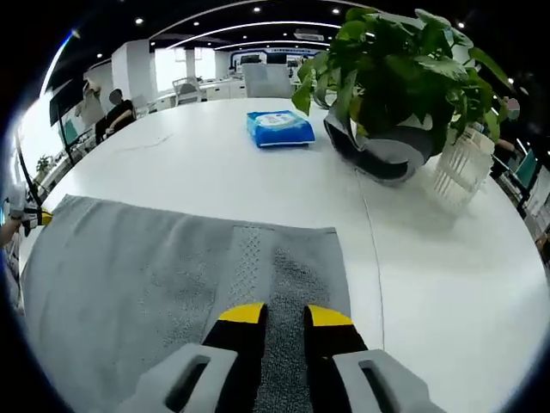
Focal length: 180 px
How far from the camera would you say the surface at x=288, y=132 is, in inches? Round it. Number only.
11
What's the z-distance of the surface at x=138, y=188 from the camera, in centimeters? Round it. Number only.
22
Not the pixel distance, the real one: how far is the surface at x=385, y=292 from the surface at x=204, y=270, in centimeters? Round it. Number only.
15
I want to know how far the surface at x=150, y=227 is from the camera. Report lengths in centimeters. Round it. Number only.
17
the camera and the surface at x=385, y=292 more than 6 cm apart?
Yes.
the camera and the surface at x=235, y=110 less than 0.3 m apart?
No.
